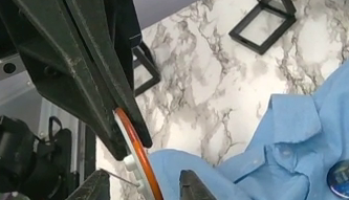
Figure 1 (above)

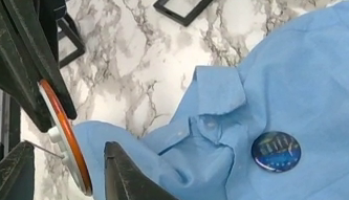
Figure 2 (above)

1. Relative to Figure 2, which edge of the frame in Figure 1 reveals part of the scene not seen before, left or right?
Left
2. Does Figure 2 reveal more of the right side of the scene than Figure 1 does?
Yes
